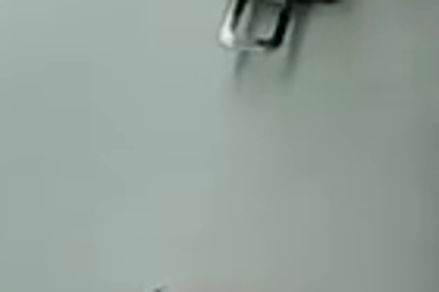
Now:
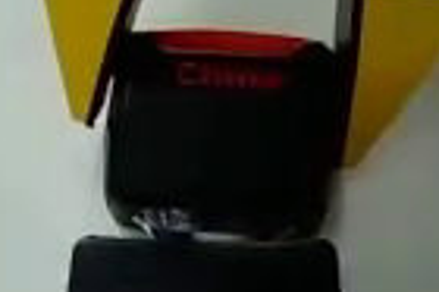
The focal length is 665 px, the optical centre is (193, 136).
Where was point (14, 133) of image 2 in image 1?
[65, 203]
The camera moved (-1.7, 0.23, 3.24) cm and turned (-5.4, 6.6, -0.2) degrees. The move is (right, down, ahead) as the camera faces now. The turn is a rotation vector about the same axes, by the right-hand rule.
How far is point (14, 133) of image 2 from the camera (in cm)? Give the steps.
Match in image 1: (65, 203)
Lens distortion: too large to triangulate
Estimated depth ≈ 16.8 cm
